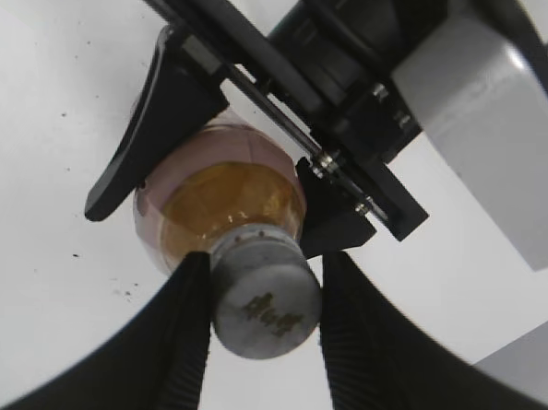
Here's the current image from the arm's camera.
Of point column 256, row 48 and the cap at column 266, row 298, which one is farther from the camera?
Point column 256, row 48.
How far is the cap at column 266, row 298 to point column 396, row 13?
Approx. 8.7 cm.
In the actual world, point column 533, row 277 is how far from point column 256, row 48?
Approx. 46.8 cm.
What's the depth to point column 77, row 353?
Approx. 35.0 cm.
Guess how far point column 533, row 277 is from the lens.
Approx. 48.6 cm.
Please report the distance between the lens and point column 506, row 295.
Approx. 48.2 cm.
